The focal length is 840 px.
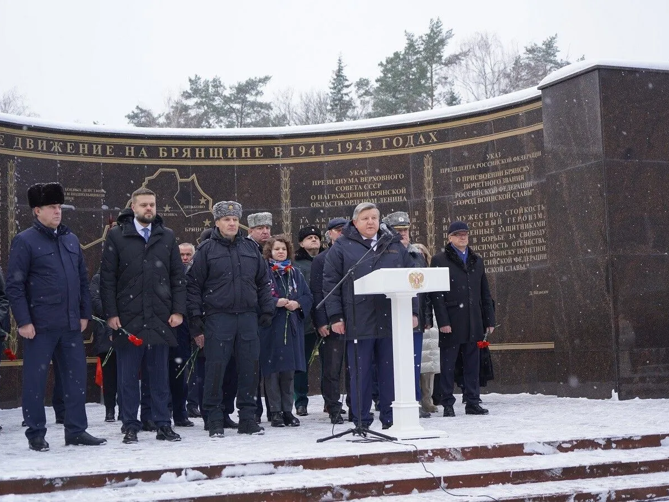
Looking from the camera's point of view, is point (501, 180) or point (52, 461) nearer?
point (52, 461)

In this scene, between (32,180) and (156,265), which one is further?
(32,180)

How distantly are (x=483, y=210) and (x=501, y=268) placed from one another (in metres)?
0.83

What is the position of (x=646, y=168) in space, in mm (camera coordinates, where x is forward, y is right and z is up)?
(9450, 3498, 927)

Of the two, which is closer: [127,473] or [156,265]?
[127,473]

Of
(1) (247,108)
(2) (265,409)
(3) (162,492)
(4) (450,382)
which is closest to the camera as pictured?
(3) (162,492)

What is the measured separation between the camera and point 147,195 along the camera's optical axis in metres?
7.00

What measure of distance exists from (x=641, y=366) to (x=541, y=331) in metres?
1.70

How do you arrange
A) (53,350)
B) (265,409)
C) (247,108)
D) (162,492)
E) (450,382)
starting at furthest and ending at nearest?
(247,108)
(265,409)
(450,382)
(53,350)
(162,492)

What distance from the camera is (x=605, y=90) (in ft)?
31.0

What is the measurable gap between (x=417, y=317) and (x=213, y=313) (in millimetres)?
1711

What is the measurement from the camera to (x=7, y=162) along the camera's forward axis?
445 inches

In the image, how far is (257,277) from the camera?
24.0 feet

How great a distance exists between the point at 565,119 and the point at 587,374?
9.76ft

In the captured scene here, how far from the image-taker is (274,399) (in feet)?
25.7

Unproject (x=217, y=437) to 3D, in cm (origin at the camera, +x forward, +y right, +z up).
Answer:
(685, -95, -151)

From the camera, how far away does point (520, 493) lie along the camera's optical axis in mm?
4853

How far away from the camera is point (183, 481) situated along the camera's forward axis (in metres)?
4.99

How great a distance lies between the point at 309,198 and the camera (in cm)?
1248

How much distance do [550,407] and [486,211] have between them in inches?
138

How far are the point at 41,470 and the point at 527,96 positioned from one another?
7.93m

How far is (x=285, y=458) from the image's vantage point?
530cm

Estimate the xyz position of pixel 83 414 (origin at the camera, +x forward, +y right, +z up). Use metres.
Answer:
(6.63, -1.97, -1.28)
